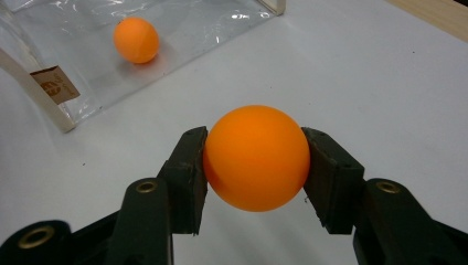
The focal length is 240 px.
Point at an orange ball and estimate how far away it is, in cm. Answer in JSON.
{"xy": [135, 34], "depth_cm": 20.8}
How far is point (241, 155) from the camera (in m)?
0.065
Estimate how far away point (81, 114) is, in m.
0.210
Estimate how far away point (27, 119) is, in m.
0.209
